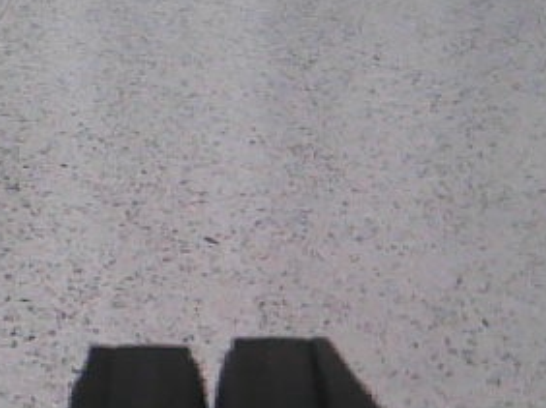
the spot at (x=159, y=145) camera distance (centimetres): 40.8
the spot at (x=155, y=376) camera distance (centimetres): 10.2
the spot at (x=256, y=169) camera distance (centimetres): 39.5
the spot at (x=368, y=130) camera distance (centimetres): 42.5
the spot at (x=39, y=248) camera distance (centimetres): 34.7
